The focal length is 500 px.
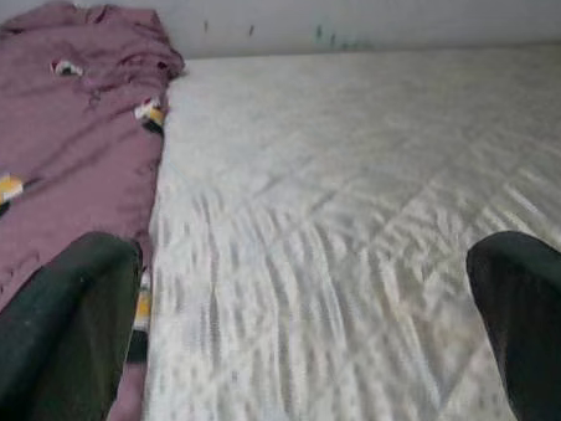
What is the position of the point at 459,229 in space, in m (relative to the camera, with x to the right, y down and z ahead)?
(0.244, 0.026, 0.693)

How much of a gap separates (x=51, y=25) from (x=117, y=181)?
25.60 inches

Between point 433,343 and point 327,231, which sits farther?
point 327,231

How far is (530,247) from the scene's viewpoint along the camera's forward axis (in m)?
0.090

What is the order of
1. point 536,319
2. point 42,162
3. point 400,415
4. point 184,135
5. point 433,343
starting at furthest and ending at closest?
point 184,135, point 42,162, point 433,343, point 400,415, point 536,319

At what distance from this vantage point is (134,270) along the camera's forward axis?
0.098 meters

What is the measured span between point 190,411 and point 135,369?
68 mm

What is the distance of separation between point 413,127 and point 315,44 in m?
0.535

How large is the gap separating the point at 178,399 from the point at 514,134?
2.549 feet

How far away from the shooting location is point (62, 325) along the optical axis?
0.066 metres

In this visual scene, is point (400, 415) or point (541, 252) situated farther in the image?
point (400, 415)

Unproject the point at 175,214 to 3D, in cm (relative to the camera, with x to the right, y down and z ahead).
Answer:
(-15.1, 0.5, 72.5)

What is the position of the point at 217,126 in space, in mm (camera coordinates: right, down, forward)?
(-122, -163, 976)

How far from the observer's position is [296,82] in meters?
1.184

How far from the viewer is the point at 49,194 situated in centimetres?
72.5

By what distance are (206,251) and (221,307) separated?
10.5 cm

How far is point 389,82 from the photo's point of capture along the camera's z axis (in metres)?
1.183

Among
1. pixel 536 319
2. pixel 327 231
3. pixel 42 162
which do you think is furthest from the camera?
pixel 42 162

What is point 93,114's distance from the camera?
941mm

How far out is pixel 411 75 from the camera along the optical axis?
4.020ft

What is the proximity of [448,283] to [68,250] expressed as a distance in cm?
57.5

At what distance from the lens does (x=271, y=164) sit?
84.6 cm
